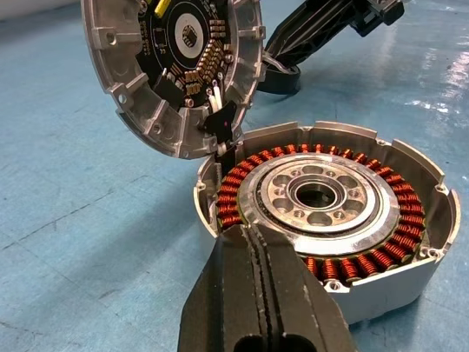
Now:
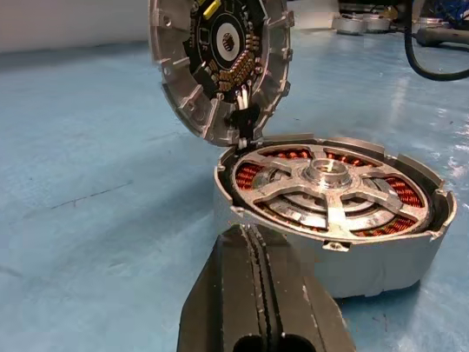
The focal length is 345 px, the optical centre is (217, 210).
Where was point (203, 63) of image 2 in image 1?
[164, 71]
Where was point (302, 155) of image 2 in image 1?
[288, 149]
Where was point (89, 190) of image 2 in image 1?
[68, 206]
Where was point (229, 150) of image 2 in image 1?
[208, 160]
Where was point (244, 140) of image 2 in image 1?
[223, 145]
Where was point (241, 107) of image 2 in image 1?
[215, 108]
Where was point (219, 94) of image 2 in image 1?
[187, 100]
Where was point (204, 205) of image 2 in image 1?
[191, 211]
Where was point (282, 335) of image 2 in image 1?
on the gripper
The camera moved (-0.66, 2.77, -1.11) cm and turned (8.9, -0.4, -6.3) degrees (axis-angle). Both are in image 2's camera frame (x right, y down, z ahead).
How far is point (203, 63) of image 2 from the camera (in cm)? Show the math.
Same point in image 1: (164, 71)
Lens distortion: small
With the camera's turn undone = (164, 71) rotated by (-8.9, 0.4, 6.3) degrees = (181, 126)
Parallax in y = 126 - 63 = 63 px
Pixels from centre = 126 - 210 = -84 px
Depth = (focal length × move down - pixels from centre × move ahead) / parallax = (345 × 2.77 - (-84) × (-1.11)) / 63 = (955.65 - 93.24) / 63 = 862.41 / 63 = 13.7 cm
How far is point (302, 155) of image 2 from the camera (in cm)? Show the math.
Same point in image 1: (288, 149)
Lens distortion: small
With the camera's turn undone = (288, 149) rotated by (-8.9, 0.4, 6.3) degrees = (293, 211)
Parallax in y = 211 - 155 = 56 px
Pixels from centre = 211 - 210 = 1 px
Depth = (focal length × move down - pixels from centre × move ahead) / parallax = (345 × 2.77 - 1 × (-1.11)) / 56 = (955.65 - (-1.11)) / 56 = 956.76 / 56 = 17.1 cm
